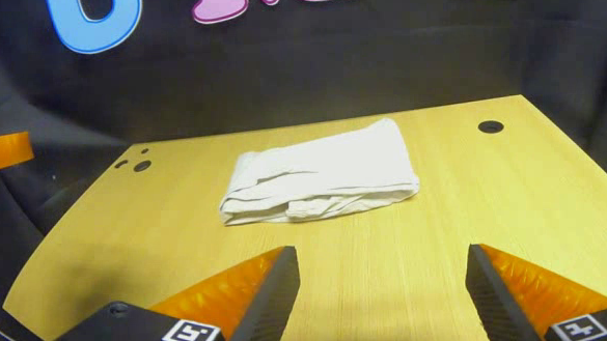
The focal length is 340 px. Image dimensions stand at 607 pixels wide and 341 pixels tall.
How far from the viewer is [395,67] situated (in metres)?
0.651

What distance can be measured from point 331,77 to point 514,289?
64.1 cm

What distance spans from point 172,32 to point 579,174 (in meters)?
0.832

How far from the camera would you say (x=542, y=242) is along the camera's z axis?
1.133 feet

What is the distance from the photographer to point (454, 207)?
0.455 meters

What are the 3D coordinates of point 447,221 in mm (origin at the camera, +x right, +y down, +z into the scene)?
(199, 89, 438)

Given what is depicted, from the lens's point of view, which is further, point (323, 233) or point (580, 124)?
point (580, 124)

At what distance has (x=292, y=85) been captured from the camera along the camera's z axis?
27.49 inches

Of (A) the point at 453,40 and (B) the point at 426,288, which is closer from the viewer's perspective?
(B) the point at 426,288

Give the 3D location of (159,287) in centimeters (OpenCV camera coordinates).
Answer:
(-22.3, 20.5, 44.0)

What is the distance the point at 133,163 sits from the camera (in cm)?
79.8

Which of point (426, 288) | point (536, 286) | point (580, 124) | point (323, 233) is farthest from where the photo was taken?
point (580, 124)

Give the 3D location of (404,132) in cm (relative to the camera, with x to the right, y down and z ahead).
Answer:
(20.8, -8.8, 66.4)

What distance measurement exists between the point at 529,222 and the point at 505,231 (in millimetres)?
41

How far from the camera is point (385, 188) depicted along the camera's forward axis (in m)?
0.502

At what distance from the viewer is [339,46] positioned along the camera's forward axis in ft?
2.037

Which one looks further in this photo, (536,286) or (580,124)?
(580,124)

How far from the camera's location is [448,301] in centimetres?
33.2

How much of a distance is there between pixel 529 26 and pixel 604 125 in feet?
1.196

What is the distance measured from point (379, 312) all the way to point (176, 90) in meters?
0.655

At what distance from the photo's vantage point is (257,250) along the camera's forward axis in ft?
1.577

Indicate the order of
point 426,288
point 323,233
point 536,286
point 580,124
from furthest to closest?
1. point 580,124
2. point 323,233
3. point 426,288
4. point 536,286

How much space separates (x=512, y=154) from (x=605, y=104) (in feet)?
1.269
